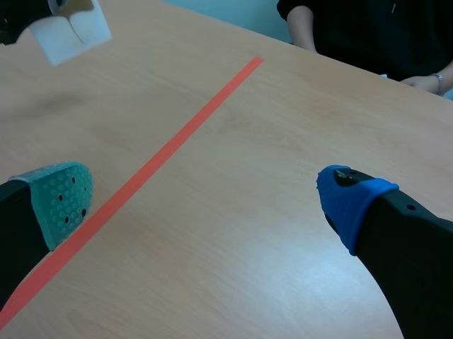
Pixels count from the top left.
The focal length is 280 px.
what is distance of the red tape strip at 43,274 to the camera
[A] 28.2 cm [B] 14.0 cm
A
